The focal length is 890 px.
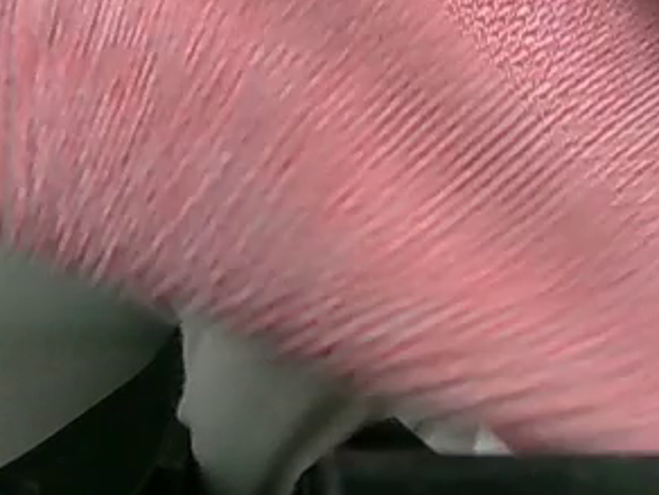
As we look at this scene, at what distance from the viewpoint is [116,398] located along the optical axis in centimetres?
10.1

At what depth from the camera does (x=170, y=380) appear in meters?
0.105

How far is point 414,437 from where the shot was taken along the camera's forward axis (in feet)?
0.295

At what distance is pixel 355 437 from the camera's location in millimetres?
90

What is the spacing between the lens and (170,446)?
0.088m

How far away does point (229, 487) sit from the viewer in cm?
8.7
